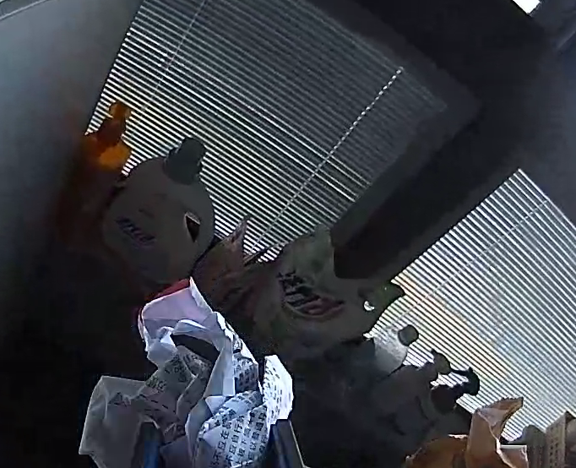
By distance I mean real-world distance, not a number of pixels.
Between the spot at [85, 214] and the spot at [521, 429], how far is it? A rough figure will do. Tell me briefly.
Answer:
97 cm
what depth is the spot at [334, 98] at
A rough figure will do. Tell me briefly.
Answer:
Around 71 cm.
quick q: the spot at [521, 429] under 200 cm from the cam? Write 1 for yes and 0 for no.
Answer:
1
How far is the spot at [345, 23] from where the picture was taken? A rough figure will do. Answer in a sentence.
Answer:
That's 64 cm.
